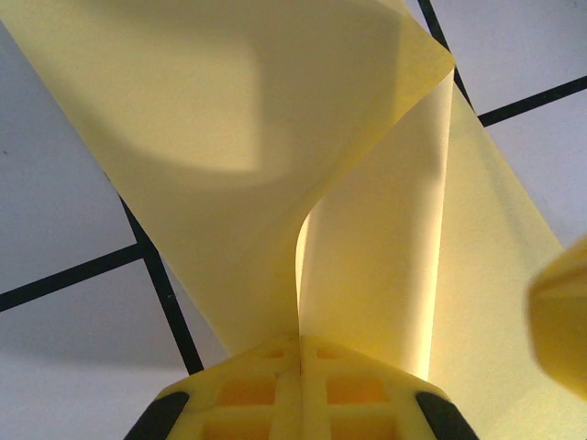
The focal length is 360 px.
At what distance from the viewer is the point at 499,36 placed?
113 mm

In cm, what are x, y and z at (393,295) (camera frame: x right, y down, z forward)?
(2.7, 1.9, 9.5)

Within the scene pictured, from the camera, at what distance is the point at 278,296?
0.310 feet

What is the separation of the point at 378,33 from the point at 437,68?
2.0 cm

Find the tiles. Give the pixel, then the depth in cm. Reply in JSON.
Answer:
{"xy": [554, 156], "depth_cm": 11.3}

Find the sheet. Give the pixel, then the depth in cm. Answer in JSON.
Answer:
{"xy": [276, 137], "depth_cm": 9.9}

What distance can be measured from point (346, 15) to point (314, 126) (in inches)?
1.39

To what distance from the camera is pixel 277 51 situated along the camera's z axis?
0.101 meters

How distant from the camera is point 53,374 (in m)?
0.086

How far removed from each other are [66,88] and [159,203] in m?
0.038

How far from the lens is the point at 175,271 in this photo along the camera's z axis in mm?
92

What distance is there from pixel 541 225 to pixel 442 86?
0.172 feet

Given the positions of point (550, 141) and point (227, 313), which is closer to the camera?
point (227, 313)

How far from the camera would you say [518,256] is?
10.8cm

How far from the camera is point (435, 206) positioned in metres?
0.100

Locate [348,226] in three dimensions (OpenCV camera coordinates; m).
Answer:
(0.015, 0.001, 0.096)

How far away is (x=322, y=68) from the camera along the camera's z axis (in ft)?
0.337
